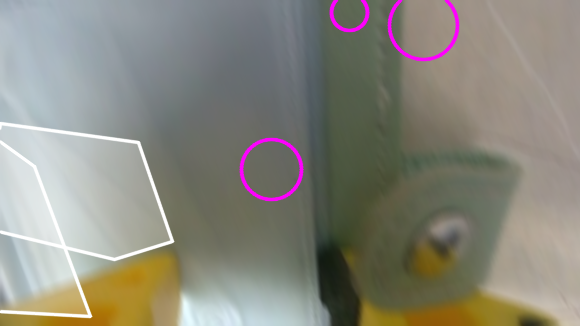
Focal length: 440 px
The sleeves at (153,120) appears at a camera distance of eight centimetres.
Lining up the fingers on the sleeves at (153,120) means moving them two centimetres left and four centimetres up.
